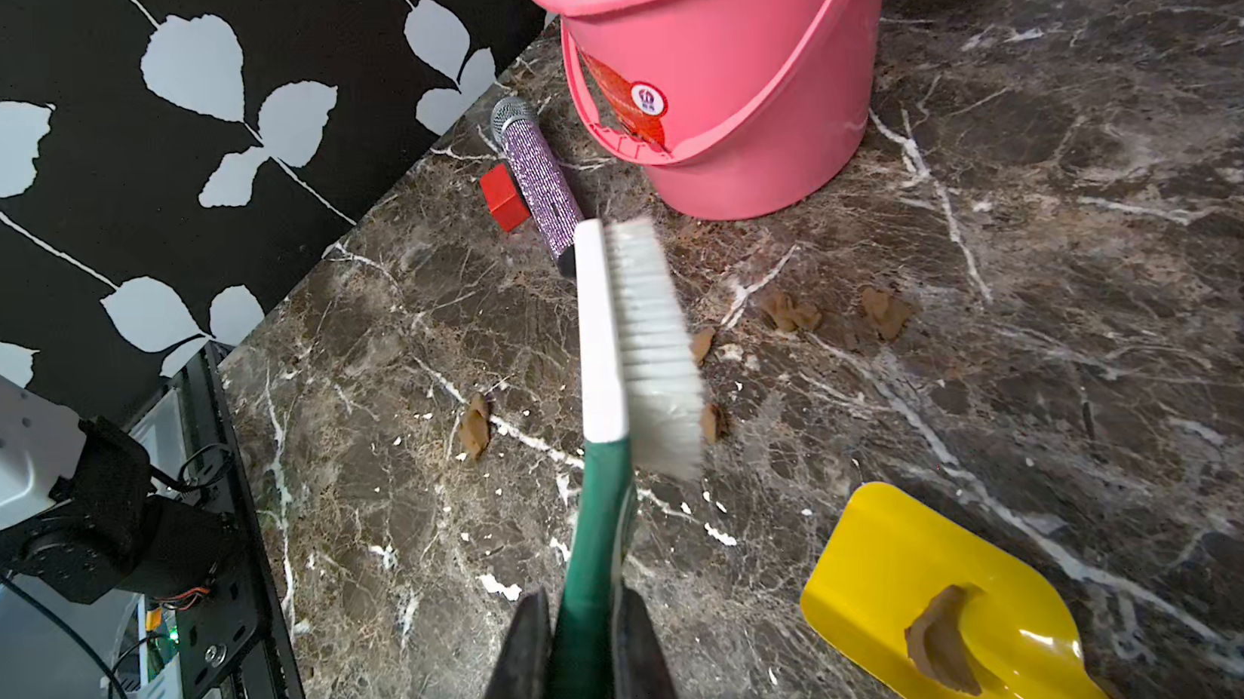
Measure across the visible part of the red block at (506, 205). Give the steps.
Actual size ≈ 5.9 cm
Edges: (489, 171), (517, 227)
Apparent size = √((517 - 489)² + (227 - 171)²) = 63 px
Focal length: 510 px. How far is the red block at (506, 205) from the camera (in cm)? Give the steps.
Depth = focal length × actual size / apparent size = 510 × 5.9 / 63 = 47.8 cm
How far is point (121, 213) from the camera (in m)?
0.54
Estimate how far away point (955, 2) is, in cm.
38.3
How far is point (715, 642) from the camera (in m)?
0.24
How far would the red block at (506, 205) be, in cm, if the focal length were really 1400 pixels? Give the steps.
Depth = focal length × actual size / apparent size = 1400 × 5.9 / 63 = 131.1 cm
